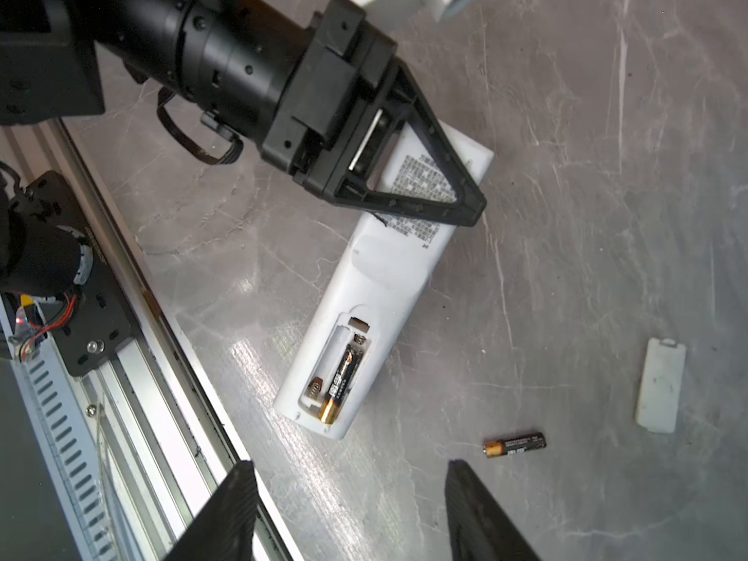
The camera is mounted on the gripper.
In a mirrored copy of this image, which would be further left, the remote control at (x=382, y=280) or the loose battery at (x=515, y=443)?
the loose battery

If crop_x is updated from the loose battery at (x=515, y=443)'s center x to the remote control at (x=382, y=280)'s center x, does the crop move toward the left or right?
left

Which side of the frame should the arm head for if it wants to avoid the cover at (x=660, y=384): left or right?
left

